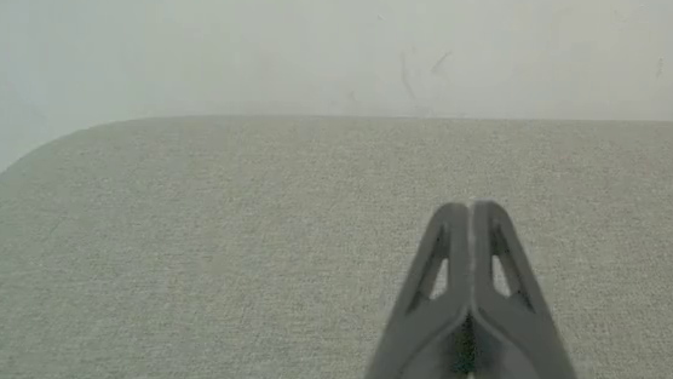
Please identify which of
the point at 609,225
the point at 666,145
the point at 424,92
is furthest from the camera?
the point at 424,92

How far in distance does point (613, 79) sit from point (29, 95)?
24.37 inches

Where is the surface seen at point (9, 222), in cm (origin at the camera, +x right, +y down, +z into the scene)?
(-19.7, 1.8, 42.9)

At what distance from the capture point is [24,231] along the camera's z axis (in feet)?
1.356

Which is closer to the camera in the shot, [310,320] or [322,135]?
[310,320]

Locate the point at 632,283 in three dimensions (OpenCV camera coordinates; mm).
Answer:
(143, 48, 275)

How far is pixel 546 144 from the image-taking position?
415 millimetres

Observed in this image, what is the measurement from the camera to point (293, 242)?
0.348 meters

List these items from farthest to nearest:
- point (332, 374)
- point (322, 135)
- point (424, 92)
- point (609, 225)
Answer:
point (424, 92)
point (322, 135)
point (609, 225)
point (332, 374)

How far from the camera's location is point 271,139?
47.5cm

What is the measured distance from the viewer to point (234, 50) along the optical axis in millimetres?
640

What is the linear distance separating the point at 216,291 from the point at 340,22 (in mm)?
353

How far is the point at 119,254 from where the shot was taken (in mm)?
369

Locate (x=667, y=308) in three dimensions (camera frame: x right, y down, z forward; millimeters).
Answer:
(152, 57, 258)

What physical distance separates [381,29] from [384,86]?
62 millimetres

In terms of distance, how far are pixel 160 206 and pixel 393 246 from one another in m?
0.157

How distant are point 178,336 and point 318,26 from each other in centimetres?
38.2

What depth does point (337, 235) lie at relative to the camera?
13.67 inches

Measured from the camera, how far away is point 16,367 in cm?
31.0

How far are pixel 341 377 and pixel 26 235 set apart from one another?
0.237 meters

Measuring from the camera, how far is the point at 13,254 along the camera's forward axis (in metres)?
0.391

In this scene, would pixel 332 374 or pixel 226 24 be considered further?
pixel 226 24

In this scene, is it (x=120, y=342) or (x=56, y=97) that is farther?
(x=56, y=97)
